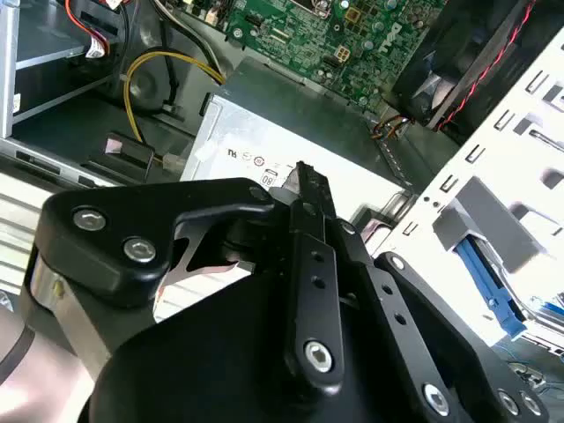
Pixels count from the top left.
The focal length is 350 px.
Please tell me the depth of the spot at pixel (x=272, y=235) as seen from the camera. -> Around 11.3 cm.
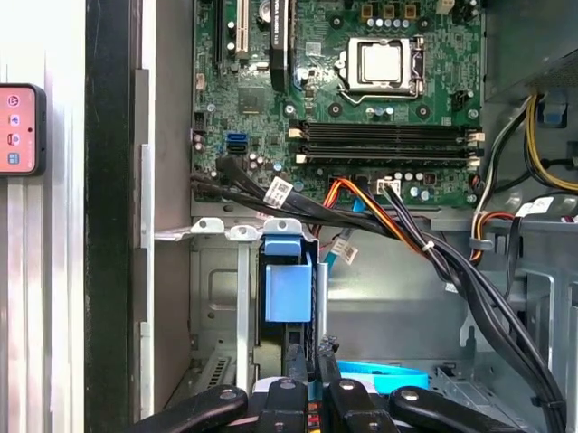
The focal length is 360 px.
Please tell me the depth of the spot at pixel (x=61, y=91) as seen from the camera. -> Around 31.6 cm.
